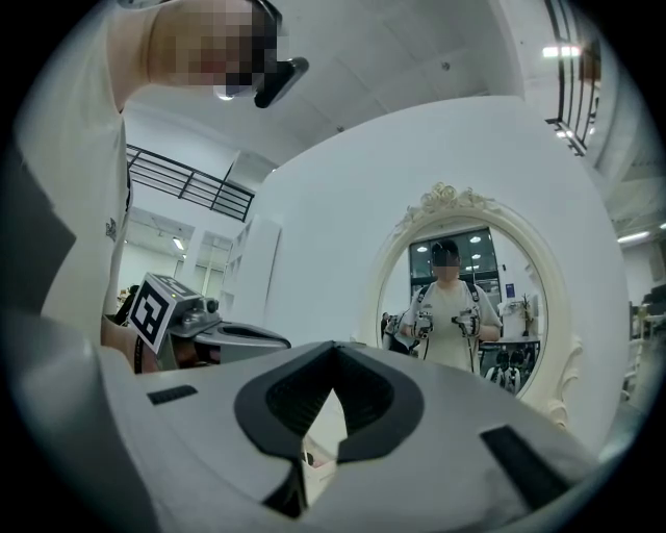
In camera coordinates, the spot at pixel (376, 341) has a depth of 0.46 m.
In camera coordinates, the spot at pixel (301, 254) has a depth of 0.94 m.
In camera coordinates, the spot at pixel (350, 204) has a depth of 0.72 m.
